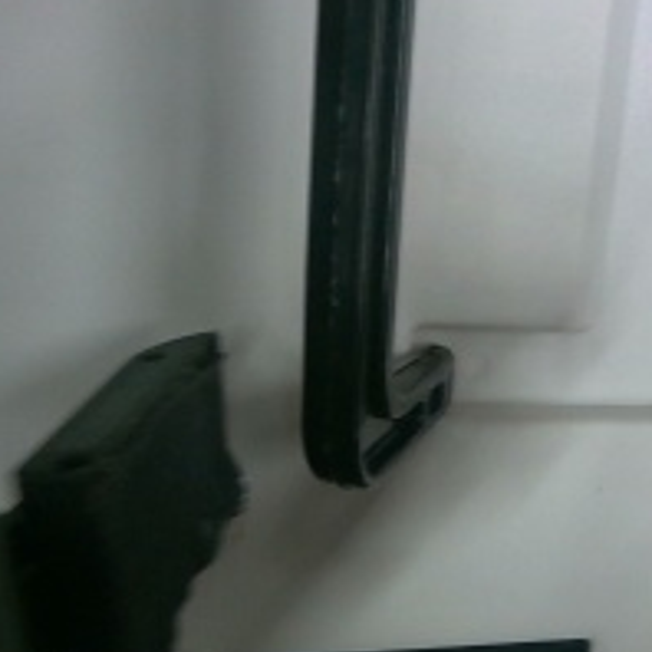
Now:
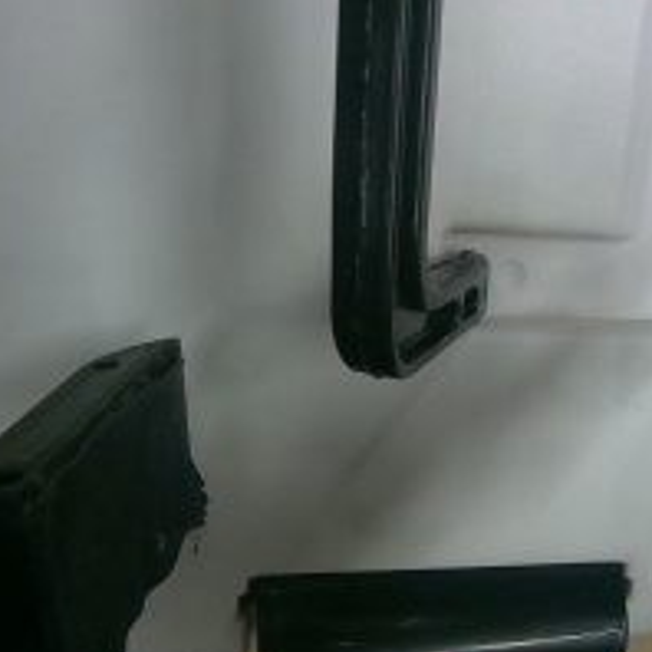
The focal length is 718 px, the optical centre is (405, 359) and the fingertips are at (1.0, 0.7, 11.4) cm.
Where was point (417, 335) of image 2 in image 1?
[384, 437]
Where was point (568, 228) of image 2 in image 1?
[529, 319]
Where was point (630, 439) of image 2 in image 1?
[591, 520]
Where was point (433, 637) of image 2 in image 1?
out of view
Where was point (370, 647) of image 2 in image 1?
out of view
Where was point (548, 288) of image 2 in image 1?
[511, 378]
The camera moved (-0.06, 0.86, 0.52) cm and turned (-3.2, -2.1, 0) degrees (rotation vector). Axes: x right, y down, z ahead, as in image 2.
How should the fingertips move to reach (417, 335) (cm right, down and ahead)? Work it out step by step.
In image 1: (384, 437)
Lens distortion: small
Without the rotation = (384, 437) rotated by (3.2, 2.1, 0) degrees = (410, 397)
Parallax in y = 397 - 335 = 62 px
Pixels from centre = 397 - 359 = 38 px
Depth = (focal length * move down - pixels from centre * move ahead) / parallax = (718 * 0.86 - 38 * 0.52) / 62 = (617.48 - 19.76) / 62 = 597.72 / 62 = 9.6 cm
Right of the camera = (x - centre x) * depth / focal length = (417 - 405) * 9.6 / 718 = 0.2 cm
Down from the camera = (y - centre y) * depth / focal length = (335 - 359) * 9.6 / 718 = -0.3 cm
Offset = (right, down, depth) - fingertips = (0.2, -0.3, 9.6) - (1.0, 0.7, 11.4) = (-0.8, -1.0, -1.8) cm
Would the fingertips close on that exact spot? maybe
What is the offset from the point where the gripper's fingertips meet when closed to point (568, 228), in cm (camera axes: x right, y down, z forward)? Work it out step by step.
In image 1: (529, 319)
Lens distortion: small
Without the rotation = (529, 319) rotated by (3.2, 2.1, 0) degrees = (557, 278)
Parallax in y = 278 - 228 = 50 px
Pixels from centre = 278 - 359 = -81 px
Depth = (focal length * move down - pixels from centre * move ahead) / parallax = (718 * 0.86 - (-81) * 0.52) / 50 = (617.48 - (-42.12)) / 50 = 659.6 / 50 = 13.2 cm
Right of the camera = (x - centre x) * depth / focal length = (568 - 405) * 13.2 / 718 = 3.0 cm
Down from the camera = (y - centre y) * depth / focal length = (228 - 359) * 13.2 / 718 = -2.4 cm
Offset = (right, down, depth) - fingertips = (3.0, -2.4, 13.2) - (1.0, 0.7, 11.4) = (2.0, -3.1, 1.8) cm
Would the fingertips close on that exact spot? no
